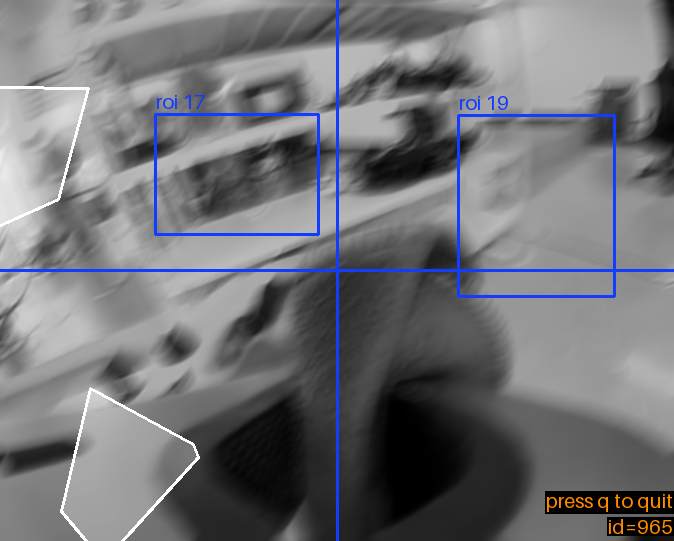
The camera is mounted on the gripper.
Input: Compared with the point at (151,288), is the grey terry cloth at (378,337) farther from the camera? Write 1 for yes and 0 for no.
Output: 0
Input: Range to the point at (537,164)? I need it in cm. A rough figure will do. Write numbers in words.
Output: Two hundred seventy-four centimetres
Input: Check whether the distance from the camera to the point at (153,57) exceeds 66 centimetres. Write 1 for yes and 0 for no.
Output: 1
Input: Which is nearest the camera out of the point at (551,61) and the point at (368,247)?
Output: The point at (368,247)
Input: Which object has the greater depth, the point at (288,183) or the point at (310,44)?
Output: The point at (288,183)
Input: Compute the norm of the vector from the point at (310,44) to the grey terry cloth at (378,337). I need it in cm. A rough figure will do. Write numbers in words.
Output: One hundred sixty-seven centimetres
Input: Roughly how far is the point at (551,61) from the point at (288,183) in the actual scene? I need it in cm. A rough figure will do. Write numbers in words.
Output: Four hundred seventy-one centimetres
